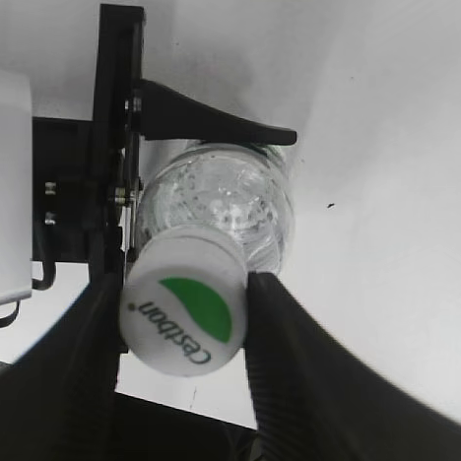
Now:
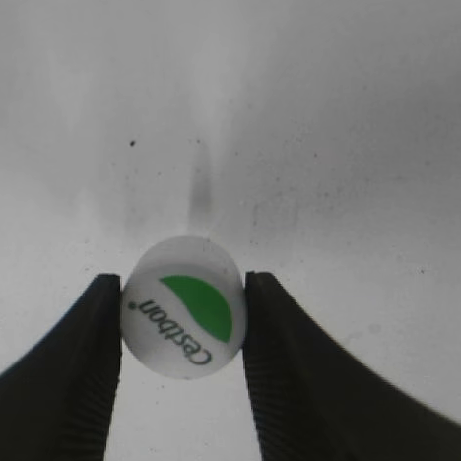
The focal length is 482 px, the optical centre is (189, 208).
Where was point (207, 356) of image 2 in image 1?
moved
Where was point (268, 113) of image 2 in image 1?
out of view
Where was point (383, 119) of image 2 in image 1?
out of view
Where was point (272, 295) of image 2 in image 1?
on the gripper
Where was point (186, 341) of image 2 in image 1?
moved
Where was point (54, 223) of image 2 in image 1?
out of view
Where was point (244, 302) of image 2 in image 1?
on the gripper
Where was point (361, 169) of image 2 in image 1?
out of view
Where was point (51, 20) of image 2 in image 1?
out of view
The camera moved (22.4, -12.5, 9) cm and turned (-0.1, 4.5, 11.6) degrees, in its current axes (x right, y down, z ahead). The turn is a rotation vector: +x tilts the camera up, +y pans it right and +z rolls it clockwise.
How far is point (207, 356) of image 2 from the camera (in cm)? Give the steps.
Match in image 1: it moved, so can't triangulate
Depth ≈ 11.4 cm
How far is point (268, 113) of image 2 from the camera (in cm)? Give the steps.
Match in image 1: out of view, so can't triangulate
Depth ≈ 13.6 cm
